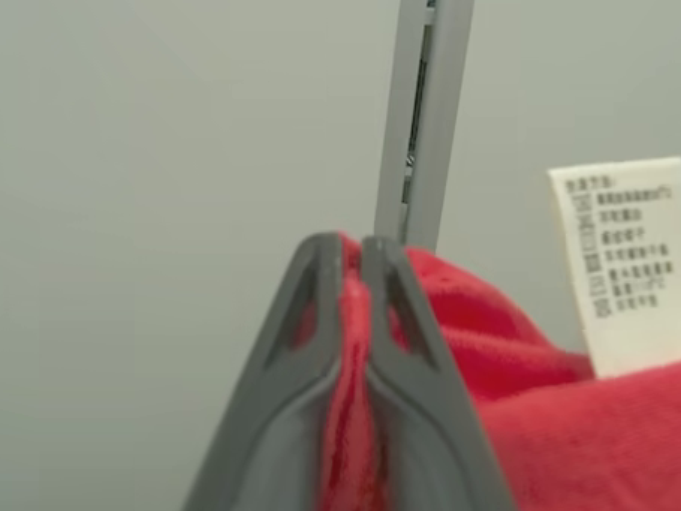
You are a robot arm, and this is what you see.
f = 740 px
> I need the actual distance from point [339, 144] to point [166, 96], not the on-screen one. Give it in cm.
18.0 cm
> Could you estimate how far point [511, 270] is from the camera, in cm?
87.1 cm
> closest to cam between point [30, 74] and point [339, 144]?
point [30, 74]
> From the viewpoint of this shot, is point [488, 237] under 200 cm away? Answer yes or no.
yes
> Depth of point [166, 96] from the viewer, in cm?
67.9 cm
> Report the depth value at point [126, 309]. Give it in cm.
74.8 cm
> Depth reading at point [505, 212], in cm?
84.4 cm
